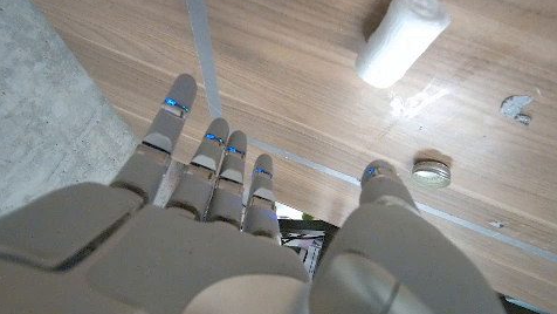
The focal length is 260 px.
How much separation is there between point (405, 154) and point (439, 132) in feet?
0.165

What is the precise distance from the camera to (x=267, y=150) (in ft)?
1.346

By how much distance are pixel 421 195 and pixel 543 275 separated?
302 millimetres

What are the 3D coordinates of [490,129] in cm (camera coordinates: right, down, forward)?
(18.3, -2.2, 22.9)

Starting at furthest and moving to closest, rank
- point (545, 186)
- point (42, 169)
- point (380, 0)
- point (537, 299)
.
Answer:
point (537, 299), point (42, 169), point (545, 186), point (380, 0)

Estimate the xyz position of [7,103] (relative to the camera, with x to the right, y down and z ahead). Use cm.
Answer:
(-33.6, -6.1, 31.4)

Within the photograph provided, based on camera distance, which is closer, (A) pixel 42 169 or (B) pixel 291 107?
(B) pixel 291 107

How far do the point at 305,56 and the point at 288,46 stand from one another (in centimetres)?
1.7

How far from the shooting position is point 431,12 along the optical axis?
15.1 cm

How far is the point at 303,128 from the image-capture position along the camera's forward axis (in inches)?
12.74

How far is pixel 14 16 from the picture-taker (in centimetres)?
29.4

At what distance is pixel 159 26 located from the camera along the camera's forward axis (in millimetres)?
261

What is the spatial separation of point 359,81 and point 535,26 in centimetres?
10.9

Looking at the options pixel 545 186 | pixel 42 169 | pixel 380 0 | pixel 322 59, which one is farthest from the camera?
pixel 42 169

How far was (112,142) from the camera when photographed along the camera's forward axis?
528 millimetres

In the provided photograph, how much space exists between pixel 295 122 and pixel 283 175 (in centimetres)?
16.6

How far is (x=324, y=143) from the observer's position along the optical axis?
337 mm

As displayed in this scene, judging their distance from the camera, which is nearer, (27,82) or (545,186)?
(545,186)

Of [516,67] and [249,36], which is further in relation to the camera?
[249,36]

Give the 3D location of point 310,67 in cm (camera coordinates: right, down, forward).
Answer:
(2.9, -7.5, 23.9)

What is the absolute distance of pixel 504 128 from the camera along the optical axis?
0.223 m

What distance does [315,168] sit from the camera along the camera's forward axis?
0.405 metres

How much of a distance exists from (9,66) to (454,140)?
19.64 inches
